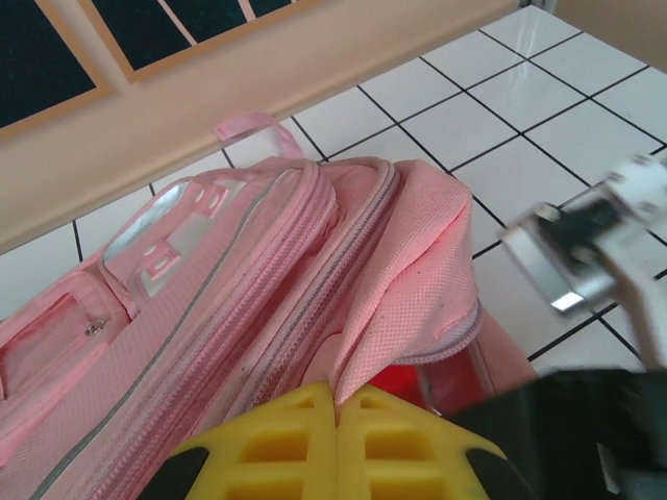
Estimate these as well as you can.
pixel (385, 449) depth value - 72 mm
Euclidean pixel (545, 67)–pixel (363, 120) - 242 mm
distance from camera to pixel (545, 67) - 518 mm
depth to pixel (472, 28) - 603 mm
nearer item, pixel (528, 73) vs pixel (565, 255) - Pixel (565, 255)
